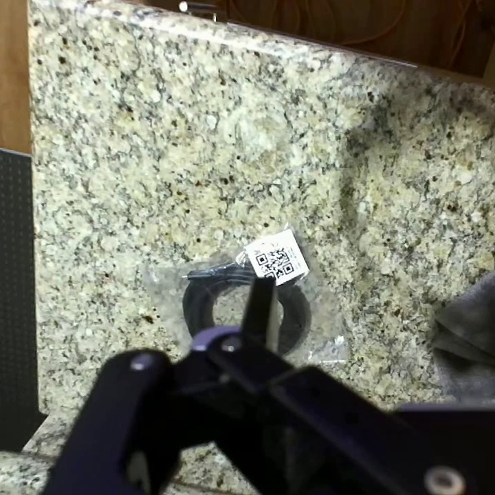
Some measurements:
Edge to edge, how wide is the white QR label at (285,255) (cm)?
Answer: 5.0 cm
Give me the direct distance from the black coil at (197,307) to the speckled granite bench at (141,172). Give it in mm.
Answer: 152 mm
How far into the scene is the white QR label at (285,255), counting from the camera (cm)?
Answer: 51.0 cm
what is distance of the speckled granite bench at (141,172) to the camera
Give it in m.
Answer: 0.503 m
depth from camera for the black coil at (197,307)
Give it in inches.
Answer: 21.3 in
